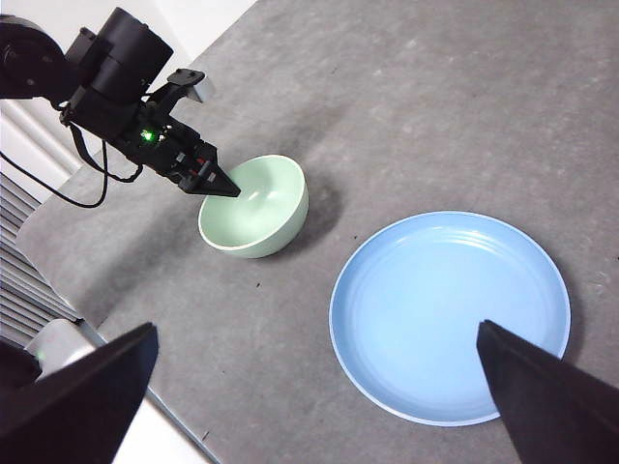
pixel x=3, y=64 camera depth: 33.0 centimetres
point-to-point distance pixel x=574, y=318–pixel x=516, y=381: 31.0 centimetres
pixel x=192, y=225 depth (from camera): 58.0 centimetres
